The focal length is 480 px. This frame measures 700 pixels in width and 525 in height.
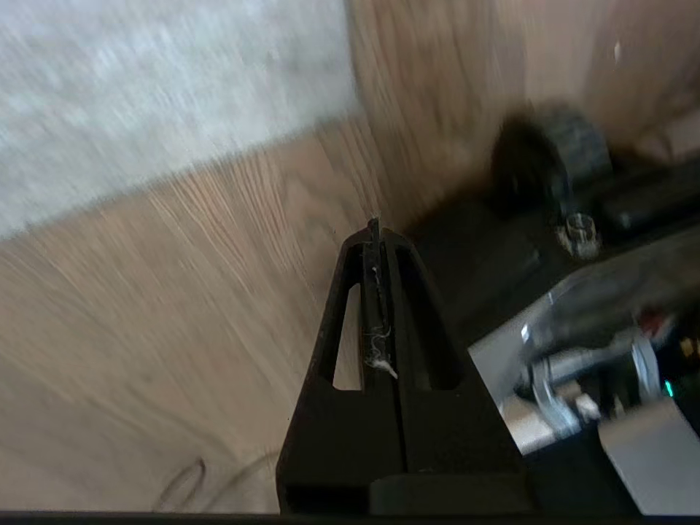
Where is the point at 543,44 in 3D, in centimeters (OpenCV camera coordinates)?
(20.5, -23.1, 51.0)

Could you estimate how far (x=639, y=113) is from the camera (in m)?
0.62

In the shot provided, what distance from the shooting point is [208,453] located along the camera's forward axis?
849mm

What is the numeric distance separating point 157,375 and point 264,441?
0.30 meters

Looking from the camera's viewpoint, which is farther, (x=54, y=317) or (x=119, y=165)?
(x=54, y=317)

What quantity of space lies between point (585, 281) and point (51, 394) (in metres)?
0.67

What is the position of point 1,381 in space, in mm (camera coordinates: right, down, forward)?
(-446, 152, 585)

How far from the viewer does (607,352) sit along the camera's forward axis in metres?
0.58

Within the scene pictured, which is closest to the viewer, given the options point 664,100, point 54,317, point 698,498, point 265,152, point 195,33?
point 698,498

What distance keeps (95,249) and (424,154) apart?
380 mm

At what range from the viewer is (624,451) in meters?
0.27

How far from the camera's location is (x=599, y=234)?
39.7cm

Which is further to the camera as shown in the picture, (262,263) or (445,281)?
(262,263)

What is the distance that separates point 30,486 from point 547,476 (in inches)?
33.01

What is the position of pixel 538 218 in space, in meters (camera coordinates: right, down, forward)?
(0.162, -0.037, 0.412)

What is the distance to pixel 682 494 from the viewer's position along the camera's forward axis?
0.25 metres

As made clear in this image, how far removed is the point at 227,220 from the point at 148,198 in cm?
8.8

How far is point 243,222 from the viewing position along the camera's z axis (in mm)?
538

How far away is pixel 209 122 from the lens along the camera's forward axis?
0.44m

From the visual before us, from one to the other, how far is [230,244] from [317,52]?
0.779ft

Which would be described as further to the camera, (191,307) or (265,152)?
(191,307)

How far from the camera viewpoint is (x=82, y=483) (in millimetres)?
791

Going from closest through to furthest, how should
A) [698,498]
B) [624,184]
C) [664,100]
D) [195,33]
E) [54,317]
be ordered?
1. [698,498]
2. [195,33]
3. [624,184]
4. [54,317]
5. [664,100]
